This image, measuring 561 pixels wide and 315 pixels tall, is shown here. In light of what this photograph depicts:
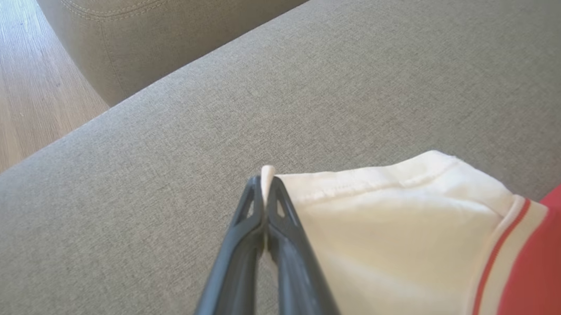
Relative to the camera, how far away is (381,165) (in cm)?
15.6

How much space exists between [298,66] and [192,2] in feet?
0.689

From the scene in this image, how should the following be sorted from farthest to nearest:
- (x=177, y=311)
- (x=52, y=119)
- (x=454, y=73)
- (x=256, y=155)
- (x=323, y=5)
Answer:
(x=52, y=119), (x=323, y=5), (x=454, y=73), (x=256, y=155), (x=177, y=311)

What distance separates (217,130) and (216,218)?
5.8 centimetres

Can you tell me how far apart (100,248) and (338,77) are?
0.183 metres

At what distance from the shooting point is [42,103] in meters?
0.610

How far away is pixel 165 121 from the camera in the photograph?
17.2 centimetres

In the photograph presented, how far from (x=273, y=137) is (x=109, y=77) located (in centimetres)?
28.3

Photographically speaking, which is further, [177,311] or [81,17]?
[81,17]

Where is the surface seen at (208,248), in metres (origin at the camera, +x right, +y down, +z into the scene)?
(-0.039, 0.049, 0.135)

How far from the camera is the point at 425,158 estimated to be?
6.12 inches

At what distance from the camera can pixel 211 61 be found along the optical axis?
0.649 ft

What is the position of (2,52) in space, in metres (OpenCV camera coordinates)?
(-0.801, -0.305, 0.657)

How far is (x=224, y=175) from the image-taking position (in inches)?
5.99

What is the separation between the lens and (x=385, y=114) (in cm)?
17.0

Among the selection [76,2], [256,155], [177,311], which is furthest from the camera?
[76,2]

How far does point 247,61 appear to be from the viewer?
0.195 metres

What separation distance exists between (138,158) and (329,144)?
4.79 inches

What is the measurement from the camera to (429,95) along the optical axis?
17.7 centimetres

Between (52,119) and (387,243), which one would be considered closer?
(387,243)

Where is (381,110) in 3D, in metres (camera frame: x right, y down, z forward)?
(0.065, -0.031, 0.172)

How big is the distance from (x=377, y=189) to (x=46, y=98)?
2.720 ft

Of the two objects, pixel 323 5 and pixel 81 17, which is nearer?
pixel 323 5
